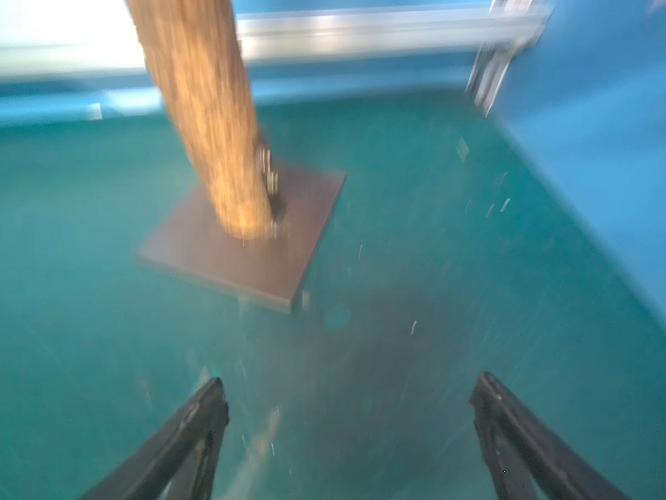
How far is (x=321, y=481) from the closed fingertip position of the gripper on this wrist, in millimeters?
99

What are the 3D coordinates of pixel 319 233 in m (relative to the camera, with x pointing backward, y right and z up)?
(-0.266, -0.012, 0.015)

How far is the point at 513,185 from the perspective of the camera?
0.308m

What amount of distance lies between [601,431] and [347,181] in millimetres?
270

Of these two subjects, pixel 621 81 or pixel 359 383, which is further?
pixel 621 81

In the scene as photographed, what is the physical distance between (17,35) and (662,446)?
2.126ft

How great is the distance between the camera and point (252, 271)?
24.1 cm

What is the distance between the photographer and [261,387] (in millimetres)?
191

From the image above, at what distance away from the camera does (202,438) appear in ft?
0.288

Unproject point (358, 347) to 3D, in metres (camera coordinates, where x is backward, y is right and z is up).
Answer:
(-0.204, 0.019, -0.065)

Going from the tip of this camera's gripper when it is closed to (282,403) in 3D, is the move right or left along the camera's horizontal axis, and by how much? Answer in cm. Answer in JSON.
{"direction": "left", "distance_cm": 3.6}

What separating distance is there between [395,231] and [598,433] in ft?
0.612

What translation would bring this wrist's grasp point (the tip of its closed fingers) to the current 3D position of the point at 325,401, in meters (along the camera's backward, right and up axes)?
(-0.088, -0.008, -0.043)

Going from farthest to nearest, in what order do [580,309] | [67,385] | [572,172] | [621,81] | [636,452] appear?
[572,172], [621,81], [580,309], [67,385], [636,452]

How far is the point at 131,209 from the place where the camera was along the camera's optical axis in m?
0.291

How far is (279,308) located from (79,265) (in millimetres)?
186

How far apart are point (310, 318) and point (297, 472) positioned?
0.288 ft

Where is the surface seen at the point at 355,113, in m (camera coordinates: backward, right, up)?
(-0.397, 0.033, 0.183)

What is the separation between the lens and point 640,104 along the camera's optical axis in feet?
0.777

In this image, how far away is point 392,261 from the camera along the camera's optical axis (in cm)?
24.5

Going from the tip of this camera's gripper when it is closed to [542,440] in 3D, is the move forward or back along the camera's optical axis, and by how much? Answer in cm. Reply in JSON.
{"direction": "back", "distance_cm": 2.7}

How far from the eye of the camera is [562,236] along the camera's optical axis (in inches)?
10.39

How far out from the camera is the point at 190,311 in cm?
22.3

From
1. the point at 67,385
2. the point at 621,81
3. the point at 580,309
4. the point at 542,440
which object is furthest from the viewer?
the point at 621,81

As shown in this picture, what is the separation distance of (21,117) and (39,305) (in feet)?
1.042

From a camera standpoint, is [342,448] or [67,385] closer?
[342,448]

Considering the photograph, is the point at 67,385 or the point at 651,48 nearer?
the point at 67,385
